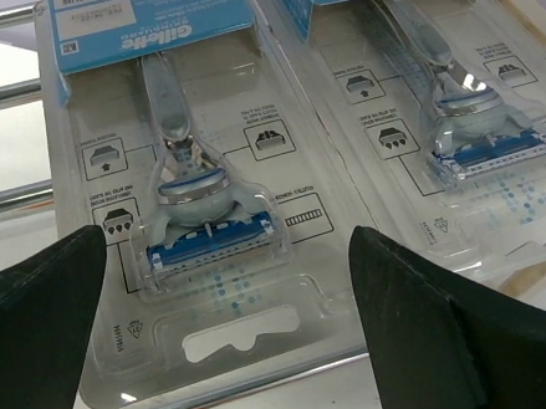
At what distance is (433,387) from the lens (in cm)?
9.1

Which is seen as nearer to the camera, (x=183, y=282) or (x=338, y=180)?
(x=183, y=282)

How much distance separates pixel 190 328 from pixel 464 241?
9.2cm

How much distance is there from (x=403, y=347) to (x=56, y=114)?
0.154 metres

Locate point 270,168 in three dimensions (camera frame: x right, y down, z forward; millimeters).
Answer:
(-1, -13, 175)

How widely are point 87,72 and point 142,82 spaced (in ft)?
0.090

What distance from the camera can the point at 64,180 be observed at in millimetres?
171

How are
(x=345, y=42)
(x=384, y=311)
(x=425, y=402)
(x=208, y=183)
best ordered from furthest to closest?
(x=345, y=42), (x=208, y=183), (x=384, y=311), (x=425, y=402)

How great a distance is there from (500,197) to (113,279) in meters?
0.132

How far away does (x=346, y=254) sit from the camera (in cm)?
16.1

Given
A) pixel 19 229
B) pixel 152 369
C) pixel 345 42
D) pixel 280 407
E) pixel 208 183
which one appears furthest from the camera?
pixel 19 229

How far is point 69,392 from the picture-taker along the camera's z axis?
0.117 m

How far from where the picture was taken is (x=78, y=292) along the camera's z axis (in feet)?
0.402

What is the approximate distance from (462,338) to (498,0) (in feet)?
0.644

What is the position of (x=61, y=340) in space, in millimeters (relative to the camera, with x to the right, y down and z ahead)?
(-49, 31, 111)

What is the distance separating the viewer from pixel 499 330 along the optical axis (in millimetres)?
71

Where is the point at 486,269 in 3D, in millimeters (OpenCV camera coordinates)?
(68, 20, 164)

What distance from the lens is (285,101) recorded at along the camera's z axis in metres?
0.192

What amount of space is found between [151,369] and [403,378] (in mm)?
72

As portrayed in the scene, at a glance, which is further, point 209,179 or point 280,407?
point 280,407

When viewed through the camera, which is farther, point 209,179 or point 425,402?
point 209,179

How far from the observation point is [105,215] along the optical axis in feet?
0.539

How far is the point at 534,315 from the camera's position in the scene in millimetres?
83
